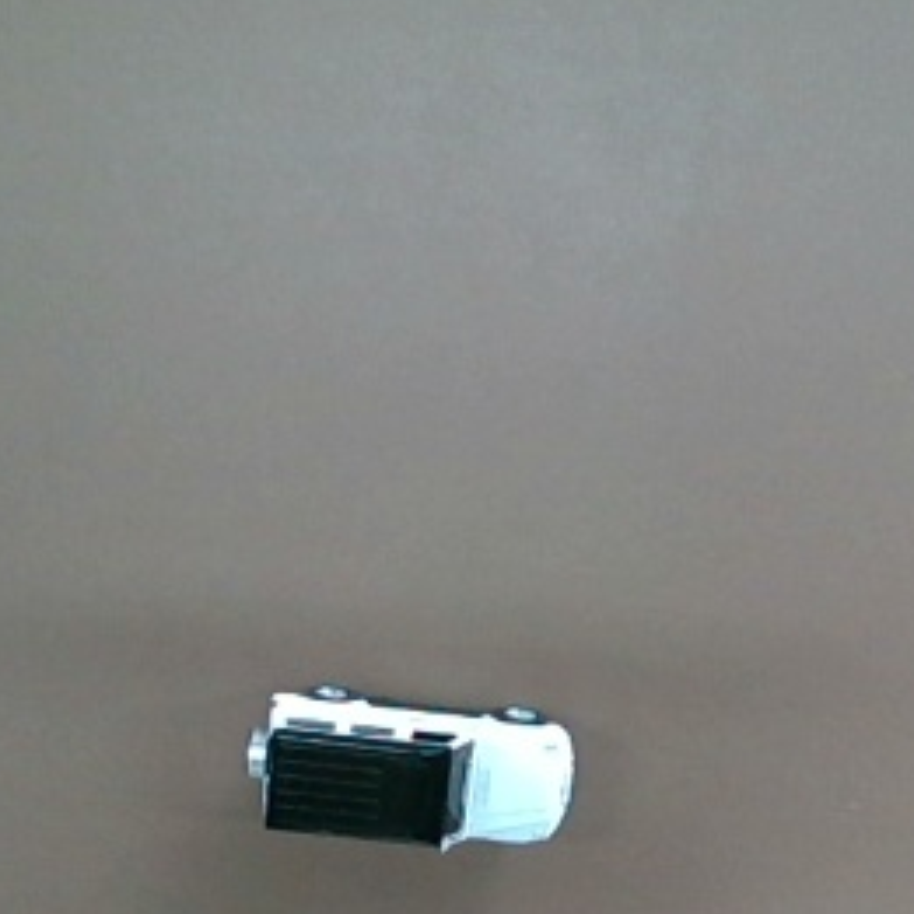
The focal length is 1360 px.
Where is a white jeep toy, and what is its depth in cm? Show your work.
Position in the image: (351, 761)
Edge pixels: (249, 750), (569, 787)
Size in pixels = sqrt((569 - 249)^2 + (787 - 750)^2) = 322 px
Real size: about 13.1 cm
Depth = focal length * real size / size in pixels = 1360 * 13.1 / 322 = 55.3 cm
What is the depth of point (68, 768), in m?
0.58
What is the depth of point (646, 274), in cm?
54.7
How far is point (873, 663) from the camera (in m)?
0.58
